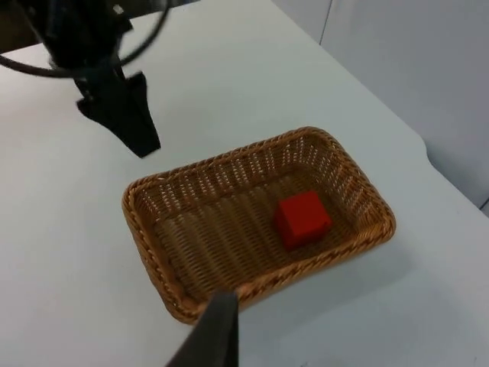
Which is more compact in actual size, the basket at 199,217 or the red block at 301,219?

the red block

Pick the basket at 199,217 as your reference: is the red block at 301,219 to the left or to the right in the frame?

right

